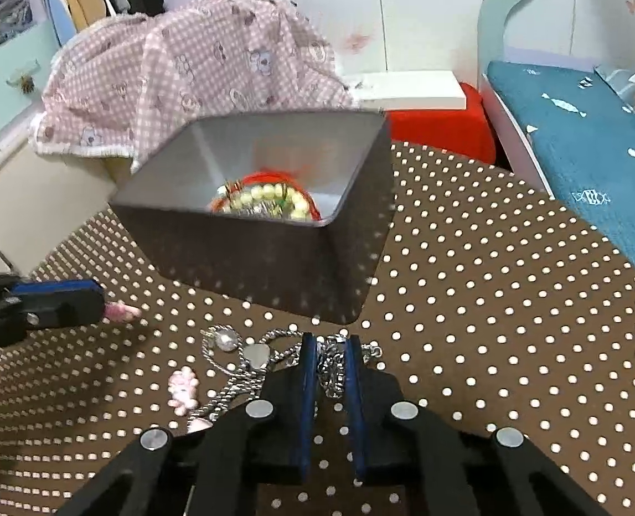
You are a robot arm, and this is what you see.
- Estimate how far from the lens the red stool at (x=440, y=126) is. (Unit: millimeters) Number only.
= 1024
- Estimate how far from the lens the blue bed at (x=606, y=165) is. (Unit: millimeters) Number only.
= 592
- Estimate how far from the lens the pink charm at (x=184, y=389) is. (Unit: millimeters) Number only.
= 153
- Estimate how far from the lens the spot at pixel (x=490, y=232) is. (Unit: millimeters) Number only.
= 186
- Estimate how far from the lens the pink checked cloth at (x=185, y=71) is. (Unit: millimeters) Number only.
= 651
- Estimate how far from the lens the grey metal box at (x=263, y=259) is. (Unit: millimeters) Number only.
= 148
